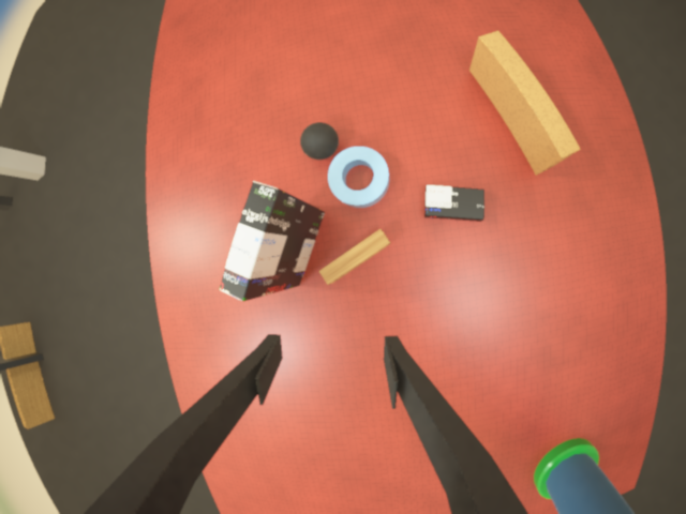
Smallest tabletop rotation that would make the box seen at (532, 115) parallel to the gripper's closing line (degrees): 64
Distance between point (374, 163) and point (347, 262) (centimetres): 10.1
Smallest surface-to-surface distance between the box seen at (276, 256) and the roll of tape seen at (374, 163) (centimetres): 2.0
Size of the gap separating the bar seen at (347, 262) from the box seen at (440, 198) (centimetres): 4.3
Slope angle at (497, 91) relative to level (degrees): 90
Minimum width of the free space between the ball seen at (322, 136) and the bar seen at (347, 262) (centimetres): 9.1
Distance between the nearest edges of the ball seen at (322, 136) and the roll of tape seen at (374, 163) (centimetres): 0.5
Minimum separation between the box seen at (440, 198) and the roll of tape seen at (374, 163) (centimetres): 3.7
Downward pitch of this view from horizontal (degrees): 78
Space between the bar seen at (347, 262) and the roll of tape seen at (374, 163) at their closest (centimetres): 2.8
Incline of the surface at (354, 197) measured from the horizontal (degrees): 1
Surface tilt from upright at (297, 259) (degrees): 0
